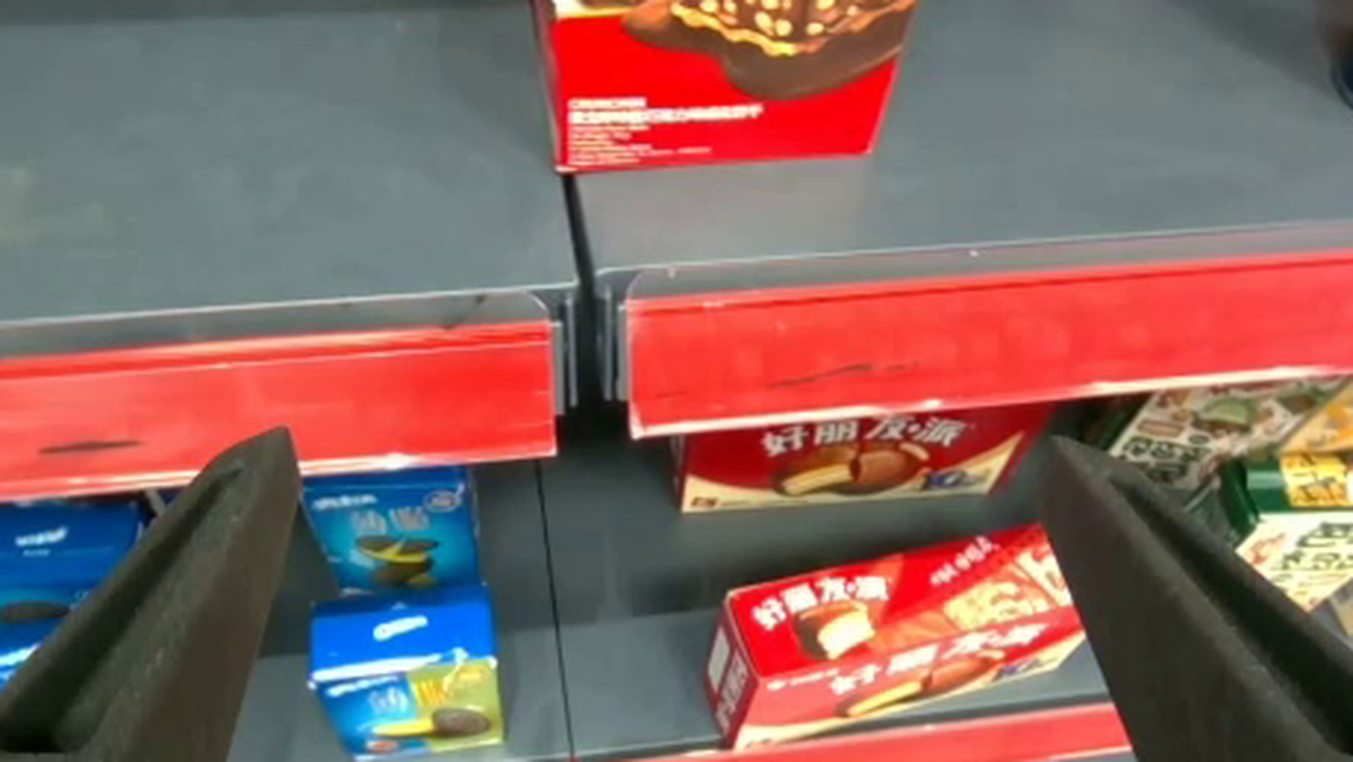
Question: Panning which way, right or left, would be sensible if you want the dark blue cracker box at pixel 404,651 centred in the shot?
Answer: left

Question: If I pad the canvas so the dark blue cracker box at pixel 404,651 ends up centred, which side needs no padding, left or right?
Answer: right

